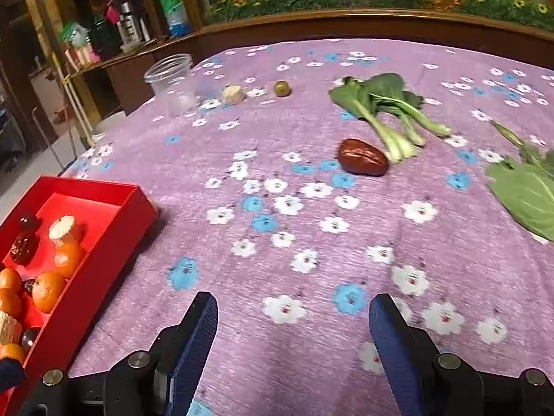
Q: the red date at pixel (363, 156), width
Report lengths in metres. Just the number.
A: 0.030
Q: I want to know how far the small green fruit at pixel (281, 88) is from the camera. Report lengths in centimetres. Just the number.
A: 42.4
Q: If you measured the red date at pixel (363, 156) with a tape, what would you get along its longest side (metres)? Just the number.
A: 0.048
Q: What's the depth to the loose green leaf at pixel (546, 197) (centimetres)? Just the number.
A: 20.0
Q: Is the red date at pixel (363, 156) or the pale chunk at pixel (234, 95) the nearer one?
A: red date
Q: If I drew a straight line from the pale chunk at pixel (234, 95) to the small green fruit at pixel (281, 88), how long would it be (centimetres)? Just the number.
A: 7.0
